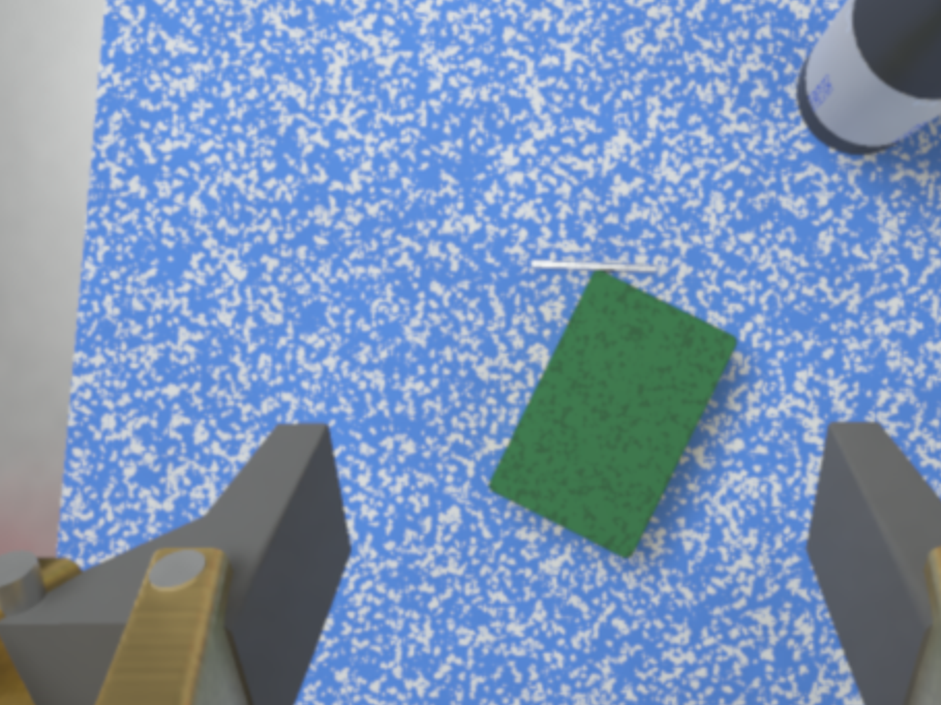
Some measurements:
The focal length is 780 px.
Along where the gripper points, the separation between its tips and the sponge is 15.5 centimetres.
The gripper is lined up with the spot at 542,594 once it moves 1.4 centimetres left and 16.9 centimetres down.
The side offset from the fingertips to the driver bit works out to 0.6 centimetres right.
From the fingertips, the distance to the bottle @ 915,48 comes to 18.2 centimetres.
The spot at 478,116 is located 23.8 centimetres from the end effector's fingertips.
The spot at 747,364 sits 21.5 centimetres from the gripper's fingertips.
With respect to the gripper tips, the lateral displacement of the sponge is 1.2 centimetres right.
